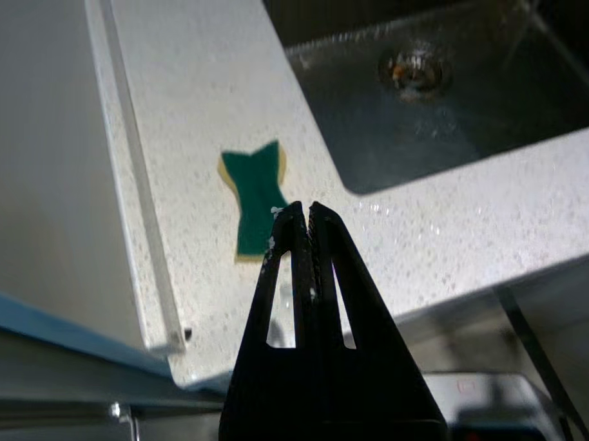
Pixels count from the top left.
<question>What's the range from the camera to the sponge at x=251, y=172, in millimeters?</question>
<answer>Approximately 359 millimeters</answer>
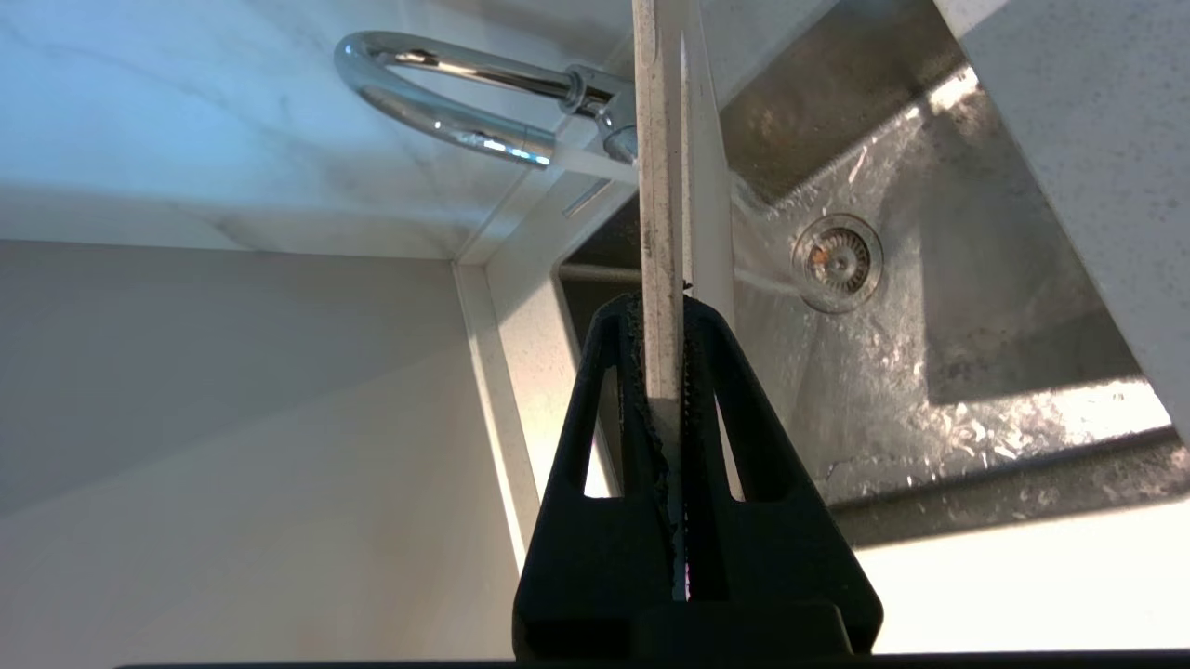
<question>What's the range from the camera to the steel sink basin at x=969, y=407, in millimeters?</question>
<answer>Approximately 583 millimeters</answer>
